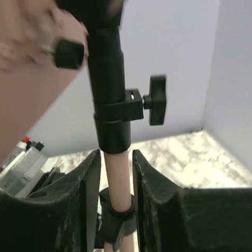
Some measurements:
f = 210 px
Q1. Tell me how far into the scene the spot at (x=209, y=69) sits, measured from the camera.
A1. It's 74.5 cm away.

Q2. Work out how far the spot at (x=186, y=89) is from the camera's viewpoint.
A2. 76.6 cm from the camera.

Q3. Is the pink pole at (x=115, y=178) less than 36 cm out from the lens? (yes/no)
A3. yes

